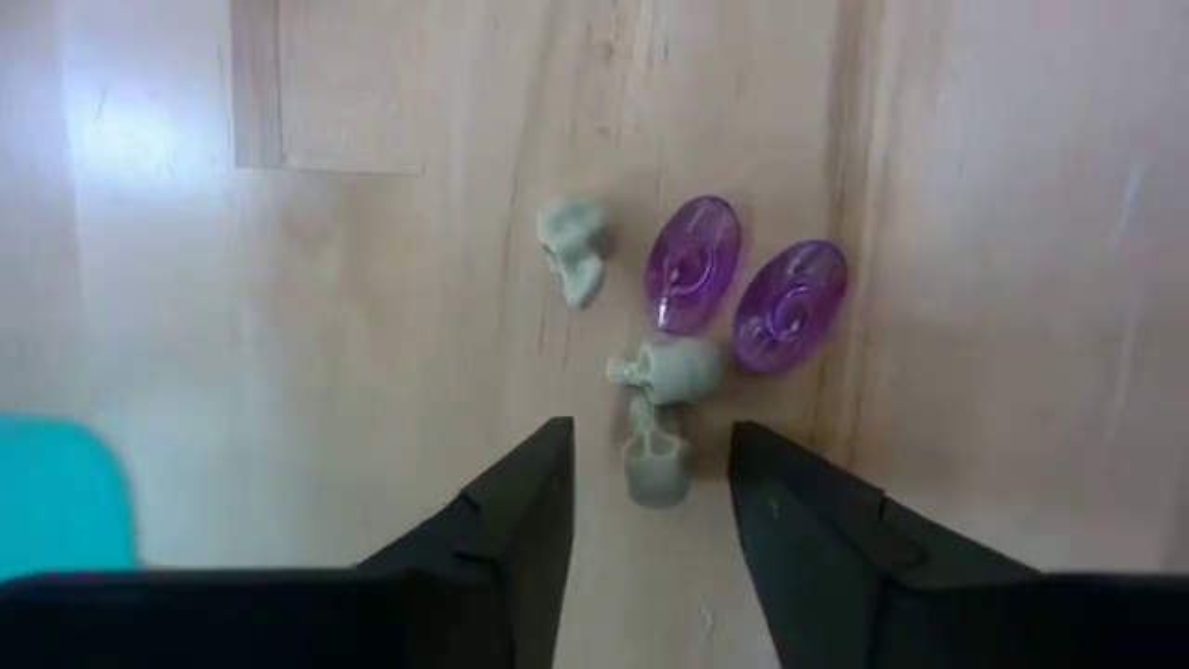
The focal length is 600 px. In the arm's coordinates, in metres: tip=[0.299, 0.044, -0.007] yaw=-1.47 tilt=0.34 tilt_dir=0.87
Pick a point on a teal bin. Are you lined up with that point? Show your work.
Teal bin: at (64, 489)
Spot straight below the gripper: (655, 445)
Offset right in the picture ≈ -0.130 m
Offset up in the picture ≈ -0.015 m
Picture right, in the arm's axes = (cos(yaw), sin(yaw)) = (cos(-1.47), sin(-1.47)) = (0.101, -0.995)
Picture up, in the arm's axes = (-sin(yaw), cos(yaw)) = (0.995, 0.101)
Move = offset right × picture right + offset up × picture up = -0.130 × (0.101, -0.995) + (-0.015) × (0.995, 0.101) = (-0.028, 0.128) m
New position = tip + move = (0.299, 0.044) + (-0.028, 0.128) = (0.271, 0.172) m
Length of the move = √((-0.028)² + 0.128²) = 0.131 m
Lined up (within 0.02 m)? 0.131 ≥ 0.02, so no
